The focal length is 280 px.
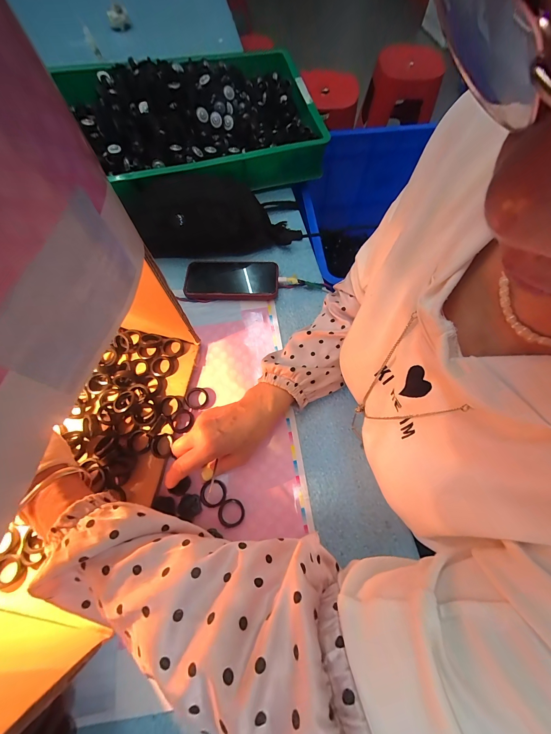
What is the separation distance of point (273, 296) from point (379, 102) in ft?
4.983

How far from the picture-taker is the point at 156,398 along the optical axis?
411mm

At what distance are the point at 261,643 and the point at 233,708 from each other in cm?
2.8

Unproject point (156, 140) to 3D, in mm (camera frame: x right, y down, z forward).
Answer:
(-218, -413, 511)

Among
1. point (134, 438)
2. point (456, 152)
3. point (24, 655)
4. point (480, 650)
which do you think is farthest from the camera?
point (134, 438)

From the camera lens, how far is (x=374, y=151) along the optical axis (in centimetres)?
76.3

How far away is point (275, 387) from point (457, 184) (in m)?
0.266

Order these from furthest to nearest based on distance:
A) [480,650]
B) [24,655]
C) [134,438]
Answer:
[134,438] → [24,655] → [480,650]

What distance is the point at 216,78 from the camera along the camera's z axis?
1.910 ft

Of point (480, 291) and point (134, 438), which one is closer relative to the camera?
point (480, 291)

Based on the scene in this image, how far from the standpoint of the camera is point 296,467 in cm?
38.7

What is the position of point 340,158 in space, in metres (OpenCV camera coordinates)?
(0.174, -0.556, 0.747)

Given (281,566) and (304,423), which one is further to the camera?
(304,423)

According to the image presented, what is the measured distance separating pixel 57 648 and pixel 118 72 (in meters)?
0.912

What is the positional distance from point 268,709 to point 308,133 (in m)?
0.760

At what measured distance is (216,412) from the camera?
35.8 centimetres

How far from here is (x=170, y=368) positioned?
429 millimetres

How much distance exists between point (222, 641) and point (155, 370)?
0.342m

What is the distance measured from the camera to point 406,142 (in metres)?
0.765

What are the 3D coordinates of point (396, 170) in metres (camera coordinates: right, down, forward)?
(0.356, -0.578, 0.822)

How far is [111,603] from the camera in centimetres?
19.4

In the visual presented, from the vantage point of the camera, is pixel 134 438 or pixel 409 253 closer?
pixel 409 253

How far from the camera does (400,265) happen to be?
0.822ft
